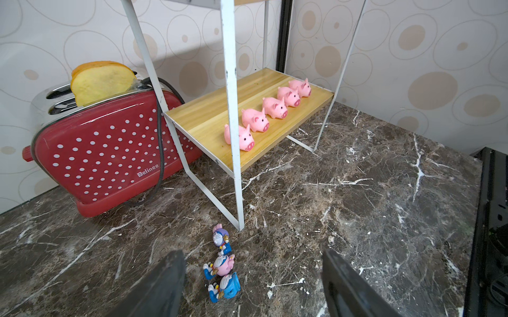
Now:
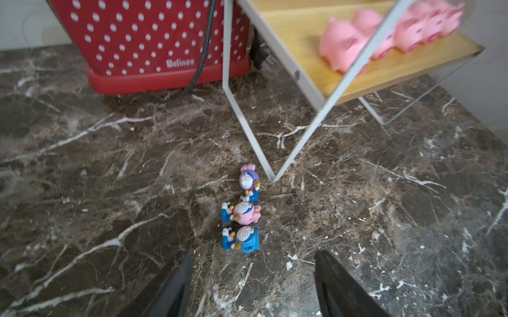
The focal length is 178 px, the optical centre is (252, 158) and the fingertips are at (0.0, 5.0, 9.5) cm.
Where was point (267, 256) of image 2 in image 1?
[250, 294]
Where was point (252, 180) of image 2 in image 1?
[221, 236]
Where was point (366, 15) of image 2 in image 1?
[246, 113]
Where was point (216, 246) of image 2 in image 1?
[207, 303]
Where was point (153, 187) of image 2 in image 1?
[146, 276]
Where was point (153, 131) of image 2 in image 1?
[137, 229]
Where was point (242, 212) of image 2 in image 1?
[219, 265]
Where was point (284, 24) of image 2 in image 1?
[204, 132]
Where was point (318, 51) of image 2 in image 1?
[226, 142]
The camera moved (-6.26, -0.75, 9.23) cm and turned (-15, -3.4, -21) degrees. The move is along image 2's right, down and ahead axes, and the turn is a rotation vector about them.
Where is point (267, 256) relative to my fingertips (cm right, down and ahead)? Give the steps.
Same point in image 1: (250, 294)
Lens distortion: small, but non-square pixels can throw off triangulation
Estimated depth ≈ 23.3 cm
Right of the camera ≈ 2.0 cm
Down from the camera ≈ 12.1 cm
From the fingertips = (right, down, depth) − fingertips = (2.0, 12.1, 23.3) − (0.0, 5.0, 9.5) = (2.0, 7.1, 13.8) cm
Is that point where the fingertips would close? no
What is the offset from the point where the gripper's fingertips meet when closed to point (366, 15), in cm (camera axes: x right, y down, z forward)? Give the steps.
Same point in image 1: (246, 113)
Lens distortion: small
Without the rotation = (246, 113) rotated by (15, 3.4, 21) degrees = (284, 62)
Disparity in x = 284 − 366 = -82 px
Pixels from centre = 284 − 252 = 32 px
Depth = (focal length × move right − pixels from centre × move ahead) / disparity = (178 × (-6.26) − 32 × 9.23) / (-82) = (-1114.28 − 295.36) / (-82) = -1409.64 / (-82) = 17.2 cm
Right of the camera ≈ 11.1 cm
Down from the camera ≈ -13.0 cm
From the fingertips = (right, down, depth) − fingertips = (11.1, -13.0, 17.2) − (0.0, 5.0, 9.5) = (11.1, -18.0, 7.7) cm
Is that point where the fingertips would close? no
